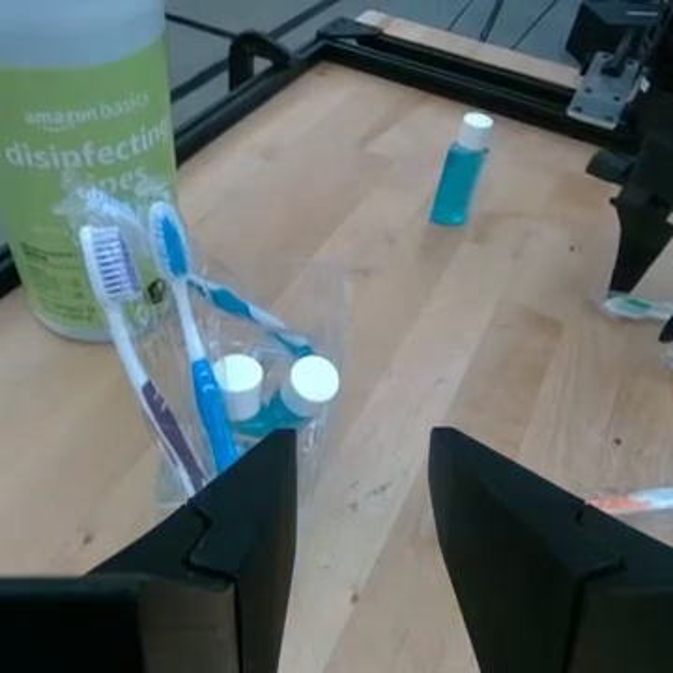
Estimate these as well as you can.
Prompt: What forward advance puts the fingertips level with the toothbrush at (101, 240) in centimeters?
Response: 12.9 cm

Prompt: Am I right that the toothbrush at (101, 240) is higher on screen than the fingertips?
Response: yes

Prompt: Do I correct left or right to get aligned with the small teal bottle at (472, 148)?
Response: right

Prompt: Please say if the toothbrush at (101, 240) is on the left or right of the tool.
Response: left

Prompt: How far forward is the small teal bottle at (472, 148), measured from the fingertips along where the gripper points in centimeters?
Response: 38.5 cm

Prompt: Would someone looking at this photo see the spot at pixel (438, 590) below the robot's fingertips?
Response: yes

